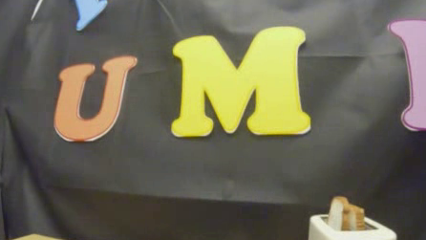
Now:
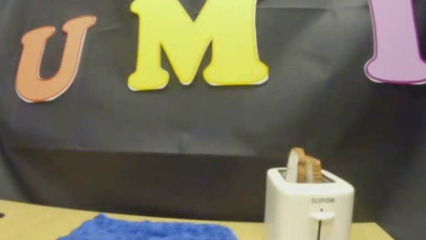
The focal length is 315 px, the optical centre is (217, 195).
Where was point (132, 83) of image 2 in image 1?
[176, 129]
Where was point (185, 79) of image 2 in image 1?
[229, 128]
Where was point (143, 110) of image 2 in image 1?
[187, 155]
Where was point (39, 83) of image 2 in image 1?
[79, 123]
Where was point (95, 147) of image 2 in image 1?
[137, 189]
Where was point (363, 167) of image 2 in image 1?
[398, 211]
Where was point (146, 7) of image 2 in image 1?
[189, 51]
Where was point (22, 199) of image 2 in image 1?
[58, 235]
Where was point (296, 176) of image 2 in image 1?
[340, 224]
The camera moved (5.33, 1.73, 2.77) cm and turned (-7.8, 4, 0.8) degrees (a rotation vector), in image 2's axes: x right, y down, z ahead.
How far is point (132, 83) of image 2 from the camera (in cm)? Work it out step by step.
Match in image 1: (176, 129)
Lens distortion: too large to triangulate
Depth ≈ 75.6 cm
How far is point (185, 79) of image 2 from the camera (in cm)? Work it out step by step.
Match in image 1: (229, 128)
Lens distortion: too large to triangulate
Depth ≈ 71.6 cm
